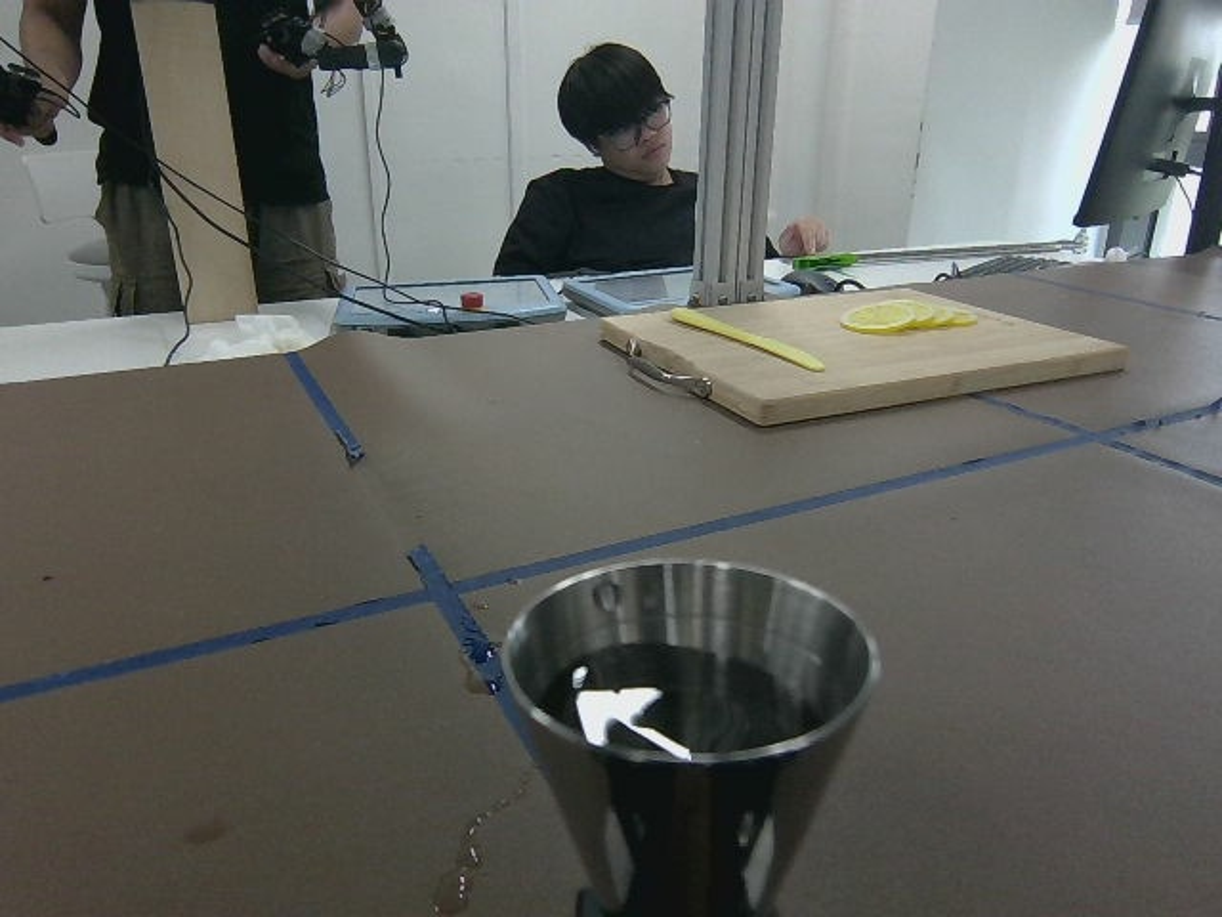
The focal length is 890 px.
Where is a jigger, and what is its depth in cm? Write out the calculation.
Position in the image: (694, 820)
Edge pixels: (529, 738), (846, 738)
Span in the image = 846 − 529 = 317 px
True span ≈ 6.4 cm
Distance from the camera = focal length × true span / span in the image = 890 × 6.4 / 317 = 18.0 cm
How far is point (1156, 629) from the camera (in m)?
0.341
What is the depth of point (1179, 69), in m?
1.177
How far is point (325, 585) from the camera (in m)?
0.368
